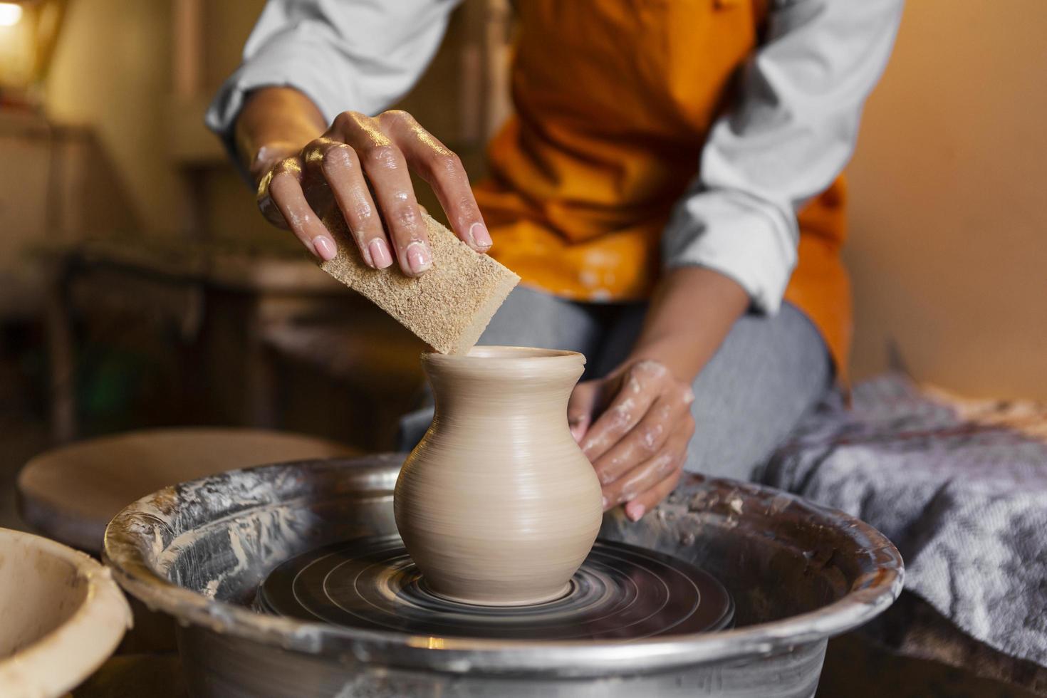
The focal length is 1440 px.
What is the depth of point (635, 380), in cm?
109.7
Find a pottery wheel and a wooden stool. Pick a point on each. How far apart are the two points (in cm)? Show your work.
Pottery wheel: pixel (575, 615), depth ≈ 93.6 cm
Wooden stool: pixel (140, 472), depth ≈ 153.7 cm
Offset across the image ≈ 44.3 cm
Depth offset = 153.7 - 93.6 = 60.1 cm
Distance = sqrt(offset across the image^2 + depth offset^2) = sqrt(44.3^2 + 60.1^2) = 74.7 cm
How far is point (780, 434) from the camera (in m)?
1.37
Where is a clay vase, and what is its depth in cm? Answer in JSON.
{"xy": [498, 478], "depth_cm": 92.8}
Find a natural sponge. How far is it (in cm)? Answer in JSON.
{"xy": [427, 294], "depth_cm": 94.3}
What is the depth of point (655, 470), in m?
1.08
